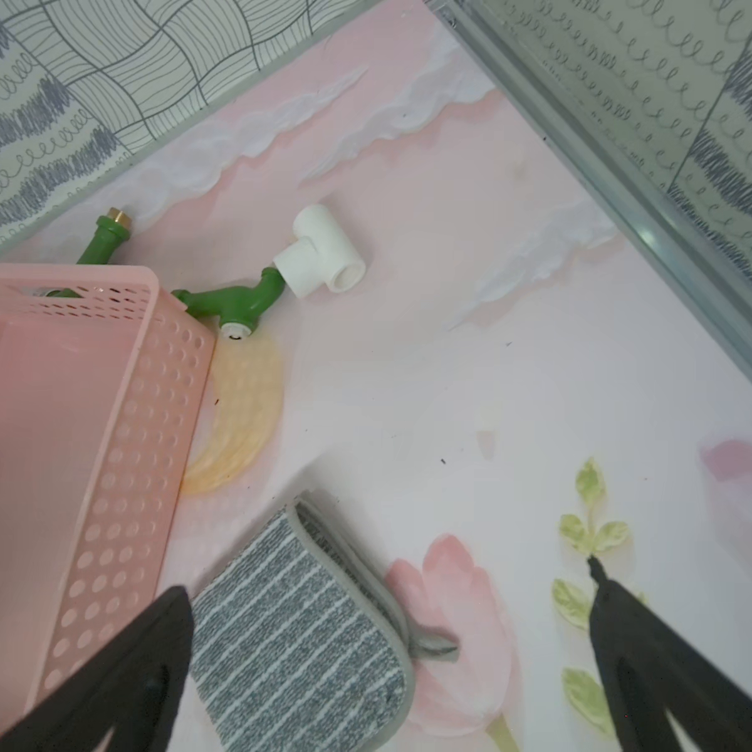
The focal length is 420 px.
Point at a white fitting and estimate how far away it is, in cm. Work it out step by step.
Location: (320, 259)
Edge pixels: (284, 278), (345, 235)
Span in the image = √((345 - 284)² + (278 - 235)²) = 75 px
Real span ≈ 5.9 cm
Depth = focal length · real span / span in the image = 420 · 5.9 / 75 = 33.0 cm
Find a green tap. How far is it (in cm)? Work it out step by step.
Location: (237, 304)
Edge pixels: (228, 287), (241, 338)
Span in the image = √((241 - 228)² + (338 - 287)²) = 53 px
Real span ≈ 4.4 cm
Depth = focal length · real span / span in the image = 420 · 4.4 / 53 = 34.9 cm
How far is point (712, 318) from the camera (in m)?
0.298
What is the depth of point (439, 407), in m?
0.314
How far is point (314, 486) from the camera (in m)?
0.317
